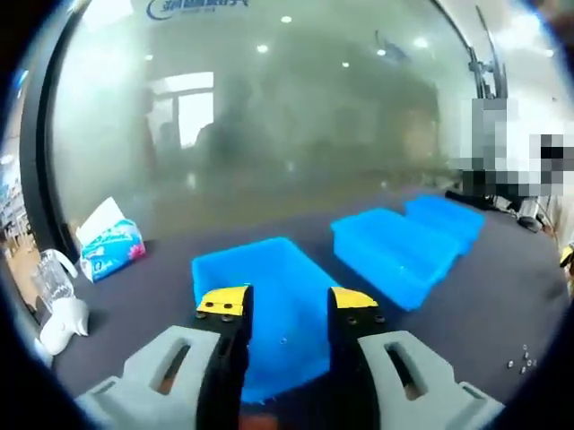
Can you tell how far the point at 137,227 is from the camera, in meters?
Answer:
approximately 0.301 meters
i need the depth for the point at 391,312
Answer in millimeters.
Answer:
approximately 166 millimeters
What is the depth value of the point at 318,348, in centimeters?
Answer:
approximately 13.6 centimeters
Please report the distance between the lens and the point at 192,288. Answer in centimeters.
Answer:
approximately 20.9 centimeters
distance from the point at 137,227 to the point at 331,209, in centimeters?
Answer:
approximately 45.1 centimeters
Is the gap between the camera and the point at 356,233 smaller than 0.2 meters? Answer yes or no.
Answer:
no
